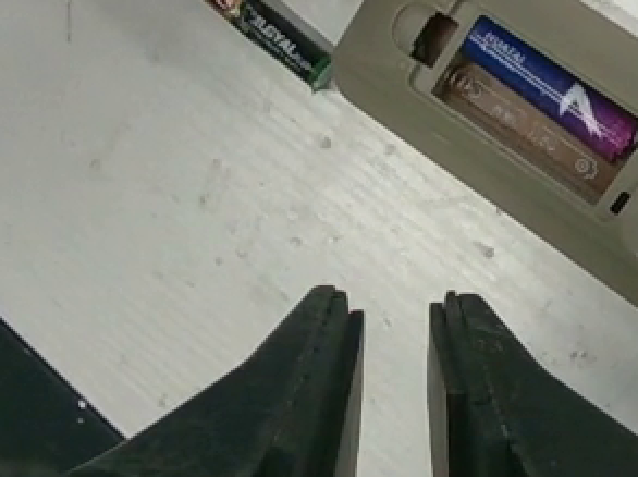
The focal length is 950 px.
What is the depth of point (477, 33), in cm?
21.2
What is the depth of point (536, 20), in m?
0.208
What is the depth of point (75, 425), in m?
0.280
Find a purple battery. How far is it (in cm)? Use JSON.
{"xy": [582, 109], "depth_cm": 20.6}
